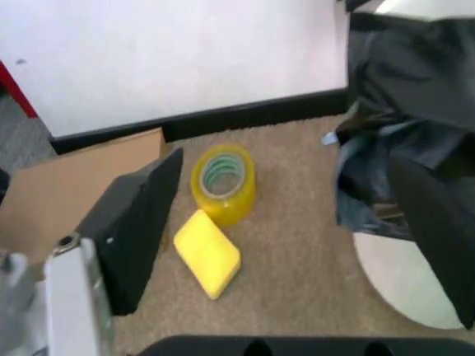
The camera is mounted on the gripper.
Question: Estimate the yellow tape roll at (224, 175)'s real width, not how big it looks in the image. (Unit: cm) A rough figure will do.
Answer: about 12 centimetres

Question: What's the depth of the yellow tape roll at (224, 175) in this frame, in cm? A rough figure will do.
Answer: about 54 centimetres

